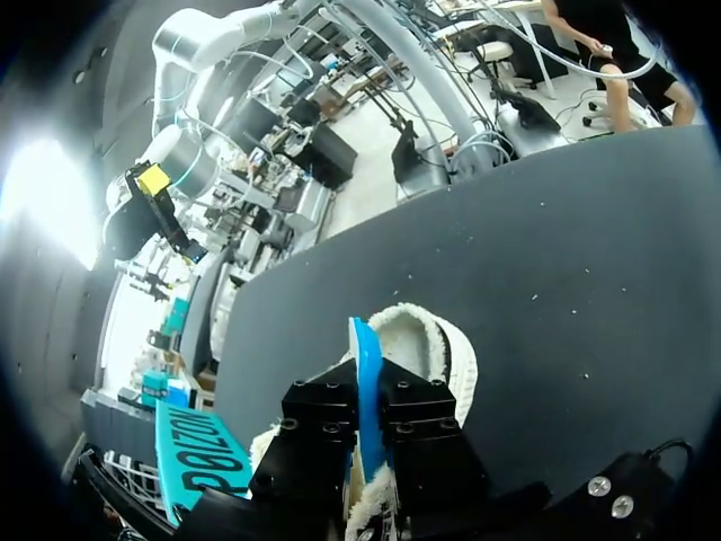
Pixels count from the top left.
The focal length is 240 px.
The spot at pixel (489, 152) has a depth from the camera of seventy-seven centimetres.
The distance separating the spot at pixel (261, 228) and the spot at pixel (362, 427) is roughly two hundred forty-six centimetres.
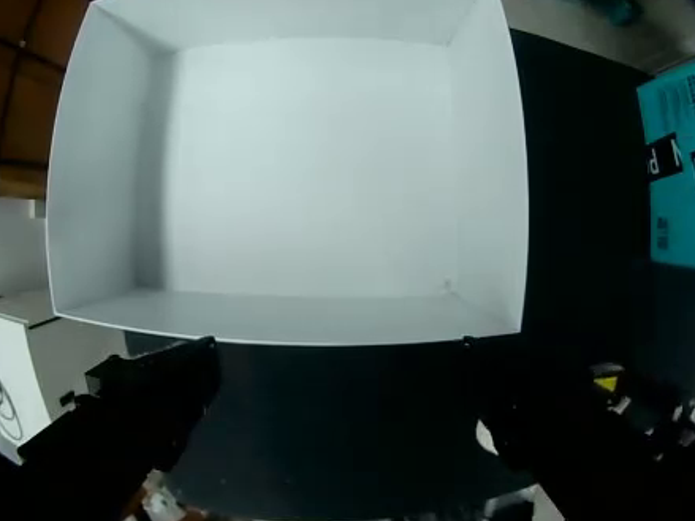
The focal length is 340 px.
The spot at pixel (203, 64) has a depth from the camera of thirty-one centimetres.
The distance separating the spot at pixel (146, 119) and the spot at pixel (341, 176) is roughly twenty-four centimetres.
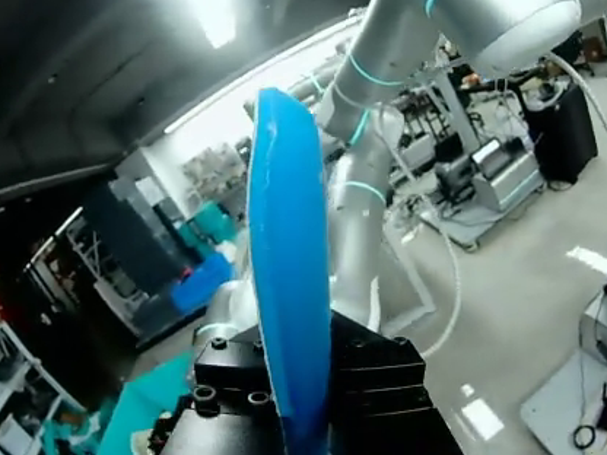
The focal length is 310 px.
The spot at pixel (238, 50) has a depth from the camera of four hundred twenty-four centimetres.
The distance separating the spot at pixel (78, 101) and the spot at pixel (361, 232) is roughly four hundred twenty-five centimetres.
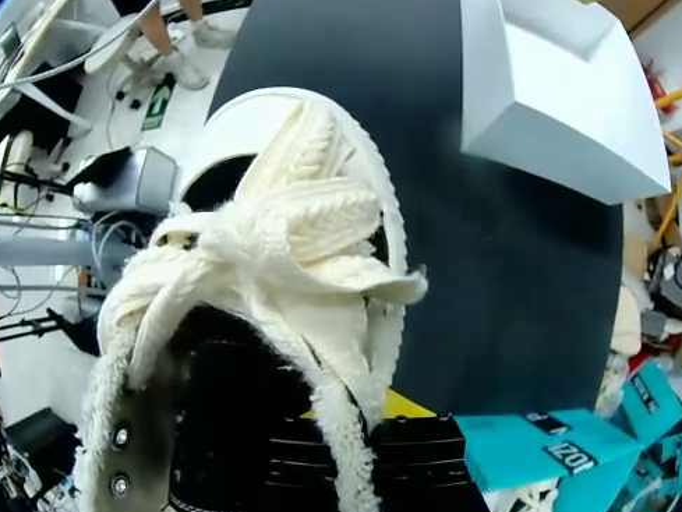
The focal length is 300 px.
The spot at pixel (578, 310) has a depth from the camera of thirty-three centimetres.
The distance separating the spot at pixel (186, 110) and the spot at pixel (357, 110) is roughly one hundred twenty-one centimetres.
